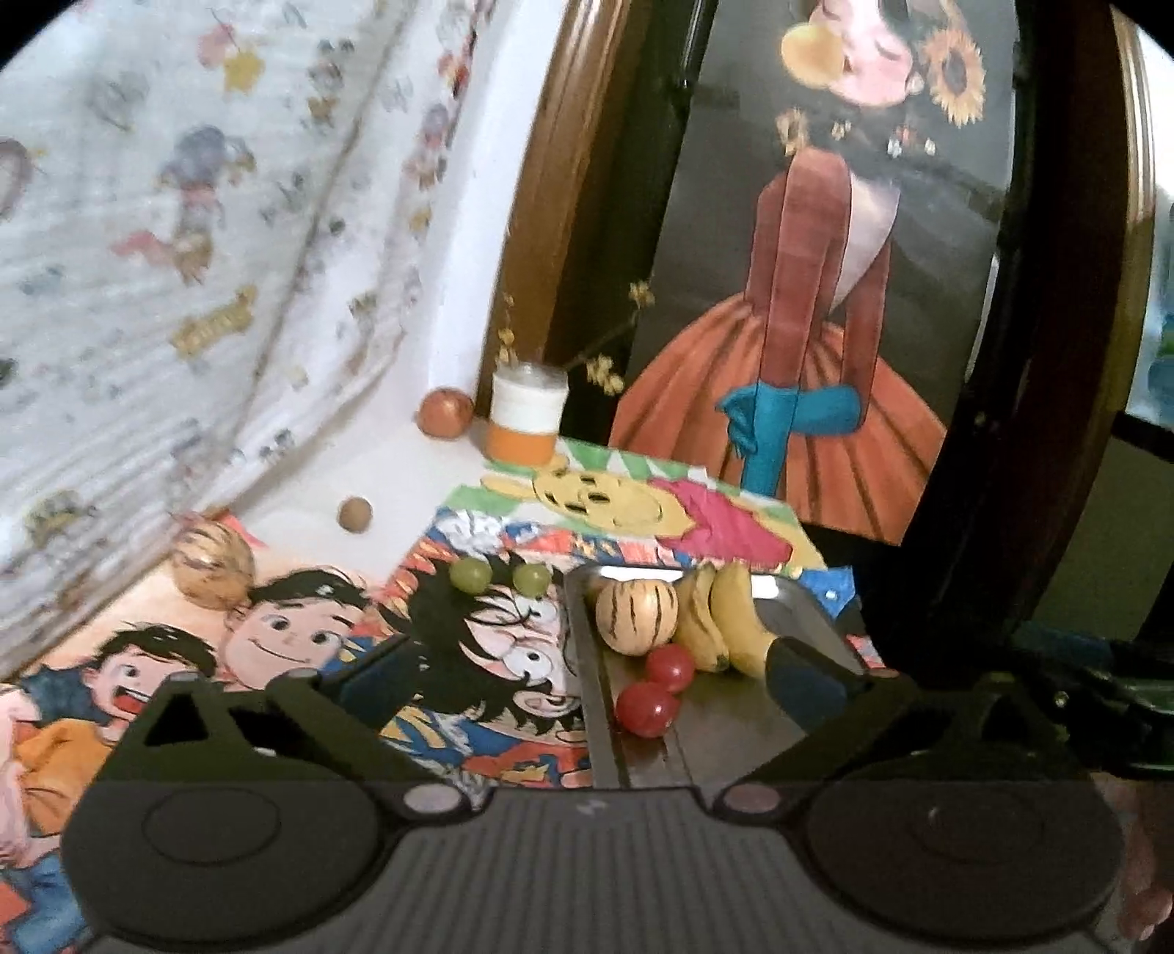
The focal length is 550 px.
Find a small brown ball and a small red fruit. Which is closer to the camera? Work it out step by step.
Small brown ball: pixel (446, 409), depth: about 60.2 cm
Small red fruit: pixel (670, 667), depth: about 29.8 cm
Depths: 29.8 < 60.2
Closer: small red fruit
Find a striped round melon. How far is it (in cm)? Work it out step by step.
Location: (633, 610)
Edge pixels: (596, 617), (676, 617)
Size in the image = 676 - 596 = 80 px
Actual size: about 4.8 cm
Depth = focal length * actual size / size in the image = 550 * 4.8 / 80 = 33.0 cm
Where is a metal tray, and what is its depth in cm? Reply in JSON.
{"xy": [731, 726], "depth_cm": 28.5}
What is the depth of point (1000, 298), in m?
0.73
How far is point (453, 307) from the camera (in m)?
0.64
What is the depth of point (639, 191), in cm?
74.8
